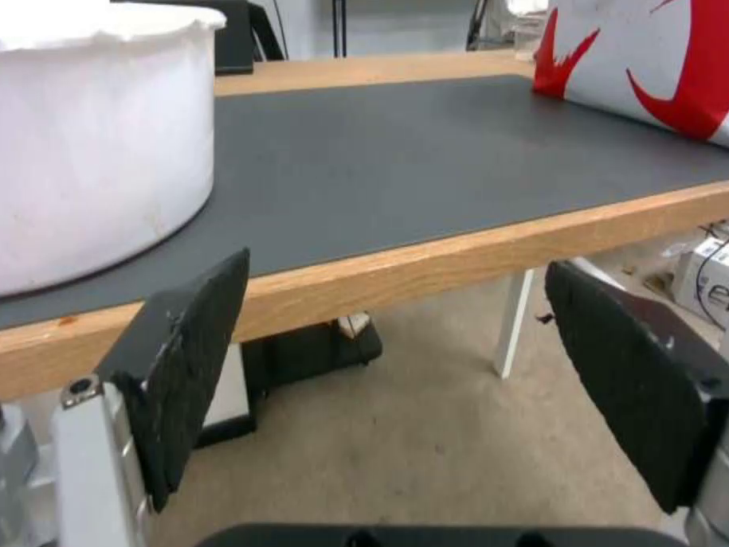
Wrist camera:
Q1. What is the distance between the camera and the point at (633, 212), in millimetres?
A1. 291 mm.

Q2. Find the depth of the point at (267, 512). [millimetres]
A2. 958 mm.

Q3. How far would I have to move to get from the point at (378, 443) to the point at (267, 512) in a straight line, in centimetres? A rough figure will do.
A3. 32 cm.

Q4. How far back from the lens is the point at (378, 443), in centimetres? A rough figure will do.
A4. 109 cm.

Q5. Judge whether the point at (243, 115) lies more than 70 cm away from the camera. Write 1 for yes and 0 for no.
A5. 0

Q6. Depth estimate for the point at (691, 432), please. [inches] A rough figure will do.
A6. 3 in.

